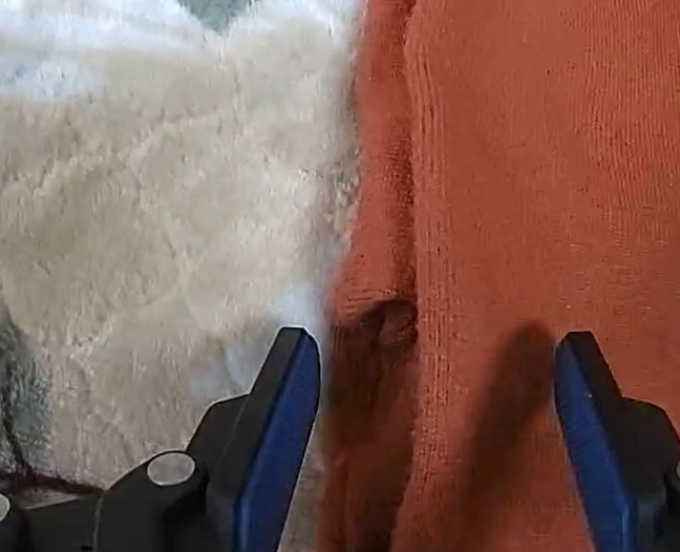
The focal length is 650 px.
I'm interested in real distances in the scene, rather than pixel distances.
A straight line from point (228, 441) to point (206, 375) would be 1.6 inches long.
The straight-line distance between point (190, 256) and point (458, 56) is 3.0 inches.
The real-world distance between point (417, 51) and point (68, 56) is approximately 3.3 inches.
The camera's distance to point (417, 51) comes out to 5.5 inches.
